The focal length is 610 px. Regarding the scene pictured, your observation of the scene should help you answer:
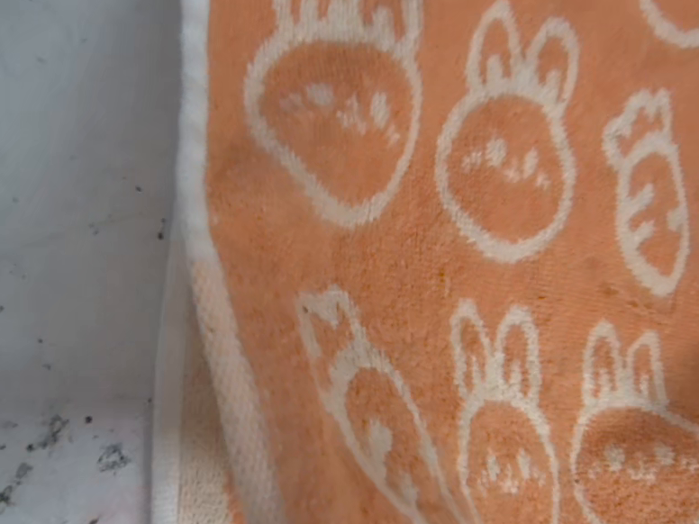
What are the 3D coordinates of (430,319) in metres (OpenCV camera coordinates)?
(0.020, 0.014, 0.156)

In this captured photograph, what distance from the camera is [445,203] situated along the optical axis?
0.530 feet

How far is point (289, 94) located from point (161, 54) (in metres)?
0.029

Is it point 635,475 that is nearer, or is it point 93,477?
point 93,477

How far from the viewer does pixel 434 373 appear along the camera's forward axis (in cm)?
15.5

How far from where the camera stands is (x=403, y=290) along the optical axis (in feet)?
0.500

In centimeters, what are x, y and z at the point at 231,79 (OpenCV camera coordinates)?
(-2.6, -3.7, 13.5)

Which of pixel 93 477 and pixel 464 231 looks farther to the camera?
pixel 464 231

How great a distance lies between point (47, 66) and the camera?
0.127 metres

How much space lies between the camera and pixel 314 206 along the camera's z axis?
14.0 cm

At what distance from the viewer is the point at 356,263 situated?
0.145 m

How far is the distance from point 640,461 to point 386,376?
0.297ft

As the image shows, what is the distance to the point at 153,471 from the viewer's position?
5.35 inches

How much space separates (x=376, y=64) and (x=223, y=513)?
10.8cm

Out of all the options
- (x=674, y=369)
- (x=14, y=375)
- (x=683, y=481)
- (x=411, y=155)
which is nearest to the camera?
(x=14, y=375)

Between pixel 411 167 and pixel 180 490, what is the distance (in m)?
0.092

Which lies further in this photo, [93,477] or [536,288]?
[536,288]

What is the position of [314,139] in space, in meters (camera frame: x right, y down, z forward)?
(-0.008, -0.026, 0.143)

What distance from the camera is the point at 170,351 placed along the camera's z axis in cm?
13.8

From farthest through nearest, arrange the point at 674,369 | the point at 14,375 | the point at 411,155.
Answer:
the point at 674,369 > the point at 411,155 > the point at 14,375

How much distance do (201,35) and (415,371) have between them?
87 mm

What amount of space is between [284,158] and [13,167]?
0.181 feet

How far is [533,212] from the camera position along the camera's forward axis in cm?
17.5
